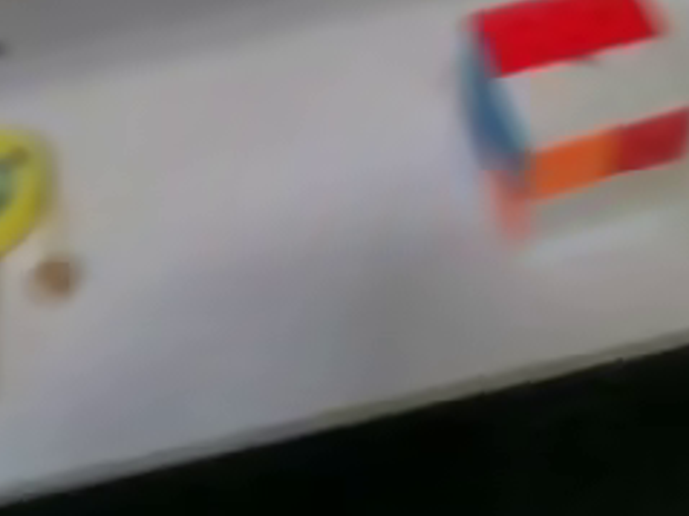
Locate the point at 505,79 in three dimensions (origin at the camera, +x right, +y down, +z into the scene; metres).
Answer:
(0.044, -0.049, 0.256)

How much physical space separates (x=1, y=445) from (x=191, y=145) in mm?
113

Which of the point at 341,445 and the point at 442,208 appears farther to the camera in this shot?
the point at 341,445

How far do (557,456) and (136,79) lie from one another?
8.01 inches

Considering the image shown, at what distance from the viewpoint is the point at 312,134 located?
31.5 cm

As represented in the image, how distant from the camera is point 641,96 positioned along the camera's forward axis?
0.821ft

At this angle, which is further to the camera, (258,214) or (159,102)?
(159,102)

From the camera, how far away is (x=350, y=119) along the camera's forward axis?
31.7 cm

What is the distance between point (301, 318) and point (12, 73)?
15.0 centimetres

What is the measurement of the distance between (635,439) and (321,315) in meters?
0.137

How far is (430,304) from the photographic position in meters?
0.280

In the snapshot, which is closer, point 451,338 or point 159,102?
point 451,338

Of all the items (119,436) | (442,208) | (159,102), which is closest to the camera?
(119,436)

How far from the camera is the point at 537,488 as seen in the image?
34.0cm

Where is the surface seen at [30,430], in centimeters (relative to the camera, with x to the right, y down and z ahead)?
(-9.1, 5.0, 27.3)

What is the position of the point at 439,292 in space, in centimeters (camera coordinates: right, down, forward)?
(2.8, 1.0, 28.2)

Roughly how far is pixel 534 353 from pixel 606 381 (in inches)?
3.89

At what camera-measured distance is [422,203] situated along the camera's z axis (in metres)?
0.299

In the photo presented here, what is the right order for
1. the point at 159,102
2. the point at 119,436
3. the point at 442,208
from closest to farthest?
1. the point at 119,436
2. the point at 442,208
3. the point at 159,102

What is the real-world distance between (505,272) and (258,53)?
122 mm

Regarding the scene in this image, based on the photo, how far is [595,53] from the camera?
0.846 feet

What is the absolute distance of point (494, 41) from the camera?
0.263m

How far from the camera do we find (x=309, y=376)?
0.896 feet
